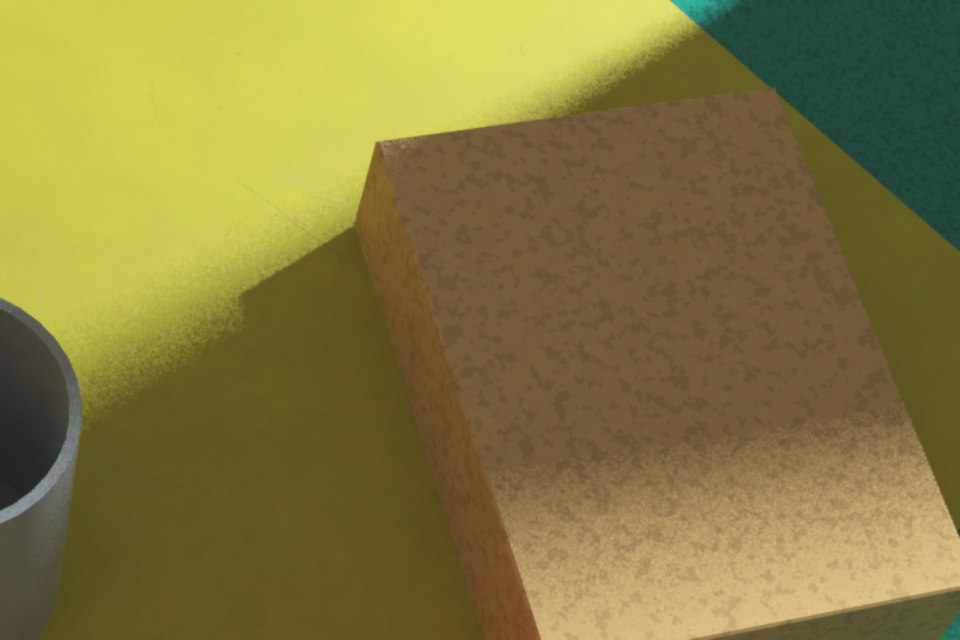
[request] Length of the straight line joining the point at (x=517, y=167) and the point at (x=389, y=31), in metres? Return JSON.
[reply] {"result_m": 0.098}
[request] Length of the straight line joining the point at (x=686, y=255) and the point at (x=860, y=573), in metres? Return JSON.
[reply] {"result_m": 0.109}
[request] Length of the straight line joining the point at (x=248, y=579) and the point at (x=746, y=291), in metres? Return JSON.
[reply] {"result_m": 0.166}
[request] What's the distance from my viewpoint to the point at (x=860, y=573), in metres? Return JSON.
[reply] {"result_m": 0.787}
